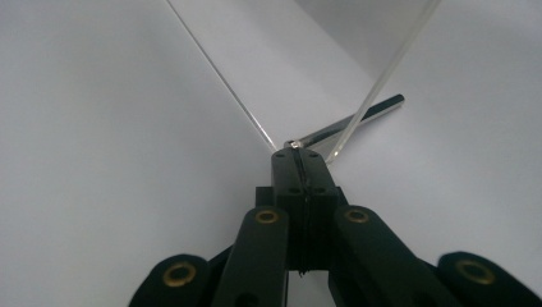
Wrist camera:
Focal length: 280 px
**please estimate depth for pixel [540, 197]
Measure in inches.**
About 4.6 in.

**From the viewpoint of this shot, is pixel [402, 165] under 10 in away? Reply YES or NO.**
YES.

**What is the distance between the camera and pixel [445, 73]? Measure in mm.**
About 153 mm.

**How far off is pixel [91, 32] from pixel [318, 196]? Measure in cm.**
About 17.4 cm.

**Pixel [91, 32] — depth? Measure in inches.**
About 6.6 in.

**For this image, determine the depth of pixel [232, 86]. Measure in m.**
About 0.147 m.

